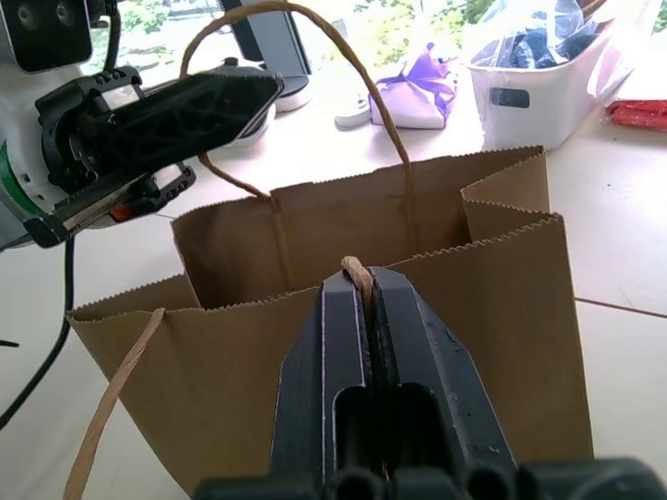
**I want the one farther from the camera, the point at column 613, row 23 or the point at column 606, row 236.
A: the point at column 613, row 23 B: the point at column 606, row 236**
A

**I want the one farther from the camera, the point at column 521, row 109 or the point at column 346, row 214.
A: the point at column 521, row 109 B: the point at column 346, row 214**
A

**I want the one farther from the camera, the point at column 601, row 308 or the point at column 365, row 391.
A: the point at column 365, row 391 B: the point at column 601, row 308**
B

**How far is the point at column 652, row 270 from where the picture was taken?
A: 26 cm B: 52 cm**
A

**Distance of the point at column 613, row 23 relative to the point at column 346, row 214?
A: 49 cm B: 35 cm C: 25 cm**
B

